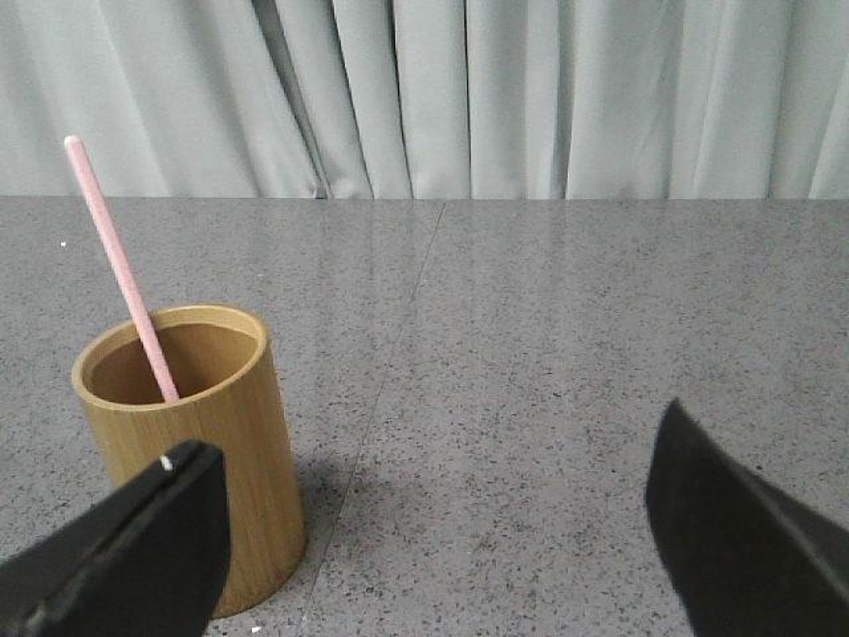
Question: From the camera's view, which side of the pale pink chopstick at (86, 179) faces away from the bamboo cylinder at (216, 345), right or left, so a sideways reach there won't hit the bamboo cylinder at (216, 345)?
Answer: Left.

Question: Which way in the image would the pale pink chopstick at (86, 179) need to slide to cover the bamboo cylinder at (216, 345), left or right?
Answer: Right.

